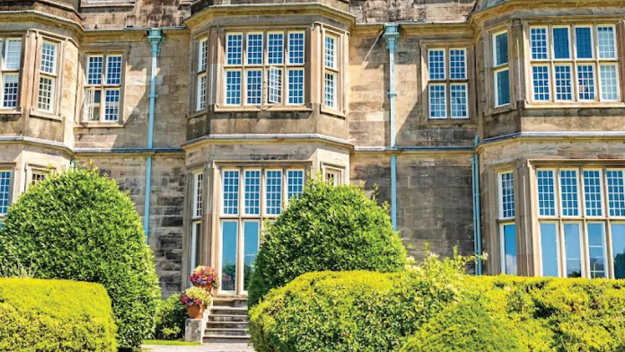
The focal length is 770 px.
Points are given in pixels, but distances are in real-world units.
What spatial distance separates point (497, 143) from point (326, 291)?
1111cm

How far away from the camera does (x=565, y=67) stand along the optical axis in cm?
2078

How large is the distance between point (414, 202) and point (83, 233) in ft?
34.8

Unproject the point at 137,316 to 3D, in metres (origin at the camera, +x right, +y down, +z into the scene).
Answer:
(-3.22, 2.57, 13.89)

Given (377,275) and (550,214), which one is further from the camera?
(550,214)

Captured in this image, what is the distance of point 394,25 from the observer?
73.3 ft

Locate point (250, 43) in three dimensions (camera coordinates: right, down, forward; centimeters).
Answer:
(-177, -373, 2144)

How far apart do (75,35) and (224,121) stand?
563cm

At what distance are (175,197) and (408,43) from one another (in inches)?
318

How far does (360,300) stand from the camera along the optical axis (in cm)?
1036

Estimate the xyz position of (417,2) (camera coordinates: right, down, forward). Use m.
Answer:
(3.05, -5.08, 22.67)

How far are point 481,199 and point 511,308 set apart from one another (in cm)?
1055

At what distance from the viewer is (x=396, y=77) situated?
880 inches

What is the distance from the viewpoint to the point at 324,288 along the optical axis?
1083cm

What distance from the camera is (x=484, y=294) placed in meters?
10.5

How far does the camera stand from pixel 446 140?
2190 centimetres

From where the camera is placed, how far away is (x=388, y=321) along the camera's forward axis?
33.0 ft

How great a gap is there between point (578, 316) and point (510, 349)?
559cm

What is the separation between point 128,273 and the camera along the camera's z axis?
1386 centimetres

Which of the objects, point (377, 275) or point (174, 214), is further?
point (174, 214)

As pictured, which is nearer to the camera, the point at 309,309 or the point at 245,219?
the point at 309,309
